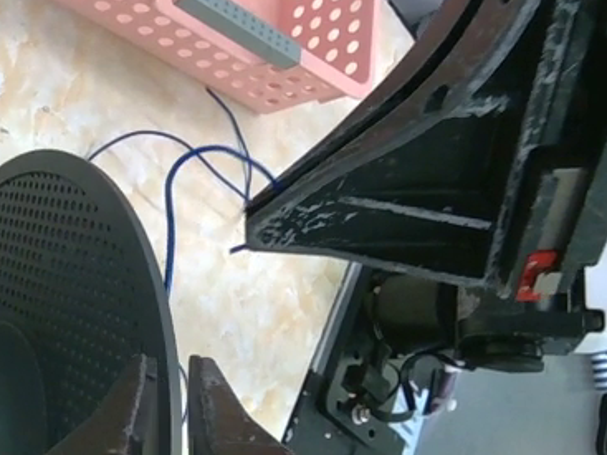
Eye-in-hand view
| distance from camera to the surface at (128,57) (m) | 0.418 |
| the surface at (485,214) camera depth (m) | 0.230 |
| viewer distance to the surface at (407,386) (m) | 0.555 |
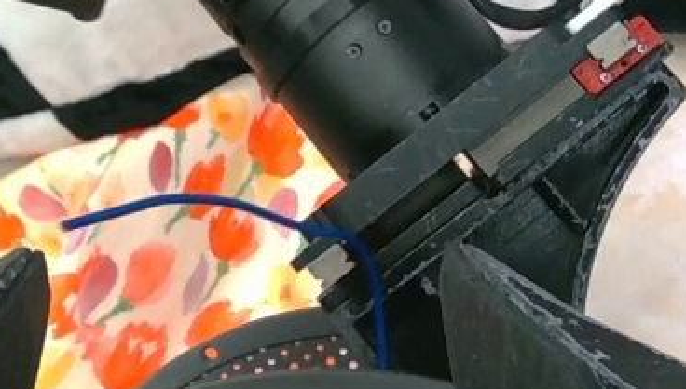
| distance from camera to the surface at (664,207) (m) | 0.450 |
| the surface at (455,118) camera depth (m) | 0.185 |
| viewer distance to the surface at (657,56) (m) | 0.184 |
